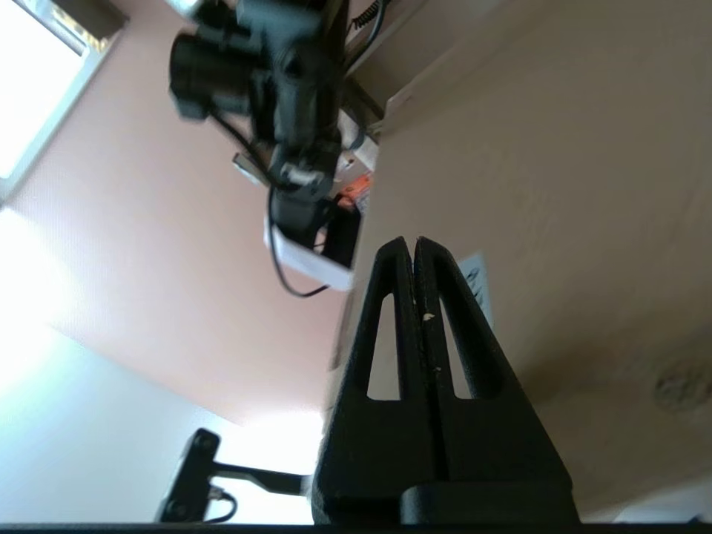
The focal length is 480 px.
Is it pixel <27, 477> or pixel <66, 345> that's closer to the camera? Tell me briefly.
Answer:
Looks like pixel <27, 477>.
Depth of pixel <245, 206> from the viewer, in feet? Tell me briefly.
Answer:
Close to 4.7ft.
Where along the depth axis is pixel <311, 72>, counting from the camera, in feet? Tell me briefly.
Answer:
Roughly 1.1ft.
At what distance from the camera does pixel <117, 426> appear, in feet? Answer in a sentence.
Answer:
That's 5.3ft.
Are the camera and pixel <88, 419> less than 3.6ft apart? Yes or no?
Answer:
No
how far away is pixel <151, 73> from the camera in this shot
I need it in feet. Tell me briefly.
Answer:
4.1ft, roughly.
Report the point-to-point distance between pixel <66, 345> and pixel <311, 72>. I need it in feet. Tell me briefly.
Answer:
Estimated: 5.4ft.
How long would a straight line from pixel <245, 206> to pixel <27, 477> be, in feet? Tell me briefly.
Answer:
Approximately 3.3ft.
